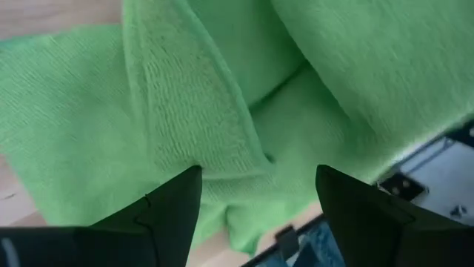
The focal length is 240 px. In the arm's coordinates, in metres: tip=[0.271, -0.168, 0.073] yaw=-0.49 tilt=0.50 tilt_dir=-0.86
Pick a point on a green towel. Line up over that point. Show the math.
Green towel: at (257, 89)
Spot straight below the gripper: (246, 161)
Gap right in the image ≈ 0.029 m
Gap up in the image ≈ 0.020 m
Image right, in the arm's axes = (cos(yaw), sin(yaw)) = (cos(-0.49), sin(-0.49)) = (0.882, -0.471)
Image up, in the arm's axes = (-sin(yaw), cos(yaw)) = (0.471, 0.882)
Move = gap right × image right + gap up × image up = 0.029 × (0.882, -0.471) + 0.020 × (0.471, 0.882) = (0.035, 0.004) m
New position = tip + move = (0.271, -0.168) + (0.035, 0.004) = (0.306, -0.164) m
Length of the move = √(0.035² + 0.004²) = 0.035 m
Already lined up (within 0.02 m)? 0.035 ≥ 0.02, so no
